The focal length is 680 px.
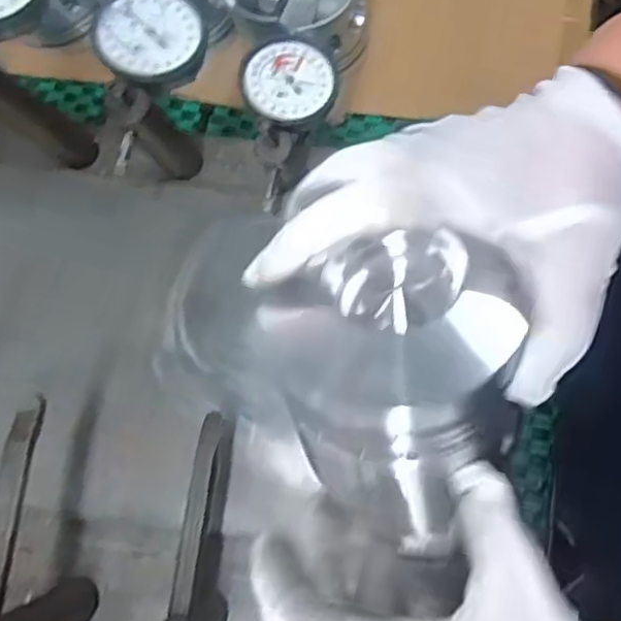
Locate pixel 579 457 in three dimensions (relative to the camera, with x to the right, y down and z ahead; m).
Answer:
(0.123, 0.065, 0.310)

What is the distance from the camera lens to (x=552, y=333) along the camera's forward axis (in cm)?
22.9

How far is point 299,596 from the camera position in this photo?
0.28 metres

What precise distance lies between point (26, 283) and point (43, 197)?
0.05m

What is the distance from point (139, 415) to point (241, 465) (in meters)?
0.06

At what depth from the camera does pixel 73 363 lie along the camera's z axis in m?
0.44

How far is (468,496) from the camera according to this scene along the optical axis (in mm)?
269

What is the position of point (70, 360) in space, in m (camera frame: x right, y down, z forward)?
(-0.128, 0.021, 0.439)

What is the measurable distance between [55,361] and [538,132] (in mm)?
314

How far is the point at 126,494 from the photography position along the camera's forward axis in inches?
16.44

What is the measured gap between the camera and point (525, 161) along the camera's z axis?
0.23 m

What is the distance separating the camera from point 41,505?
420 mm

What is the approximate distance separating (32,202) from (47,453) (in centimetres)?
14.6

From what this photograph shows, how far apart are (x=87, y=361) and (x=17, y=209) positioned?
0.347 feet

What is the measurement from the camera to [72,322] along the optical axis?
0.44m

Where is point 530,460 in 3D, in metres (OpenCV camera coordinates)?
(0.102, 0.066, 0.316)

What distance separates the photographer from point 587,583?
28.9cm
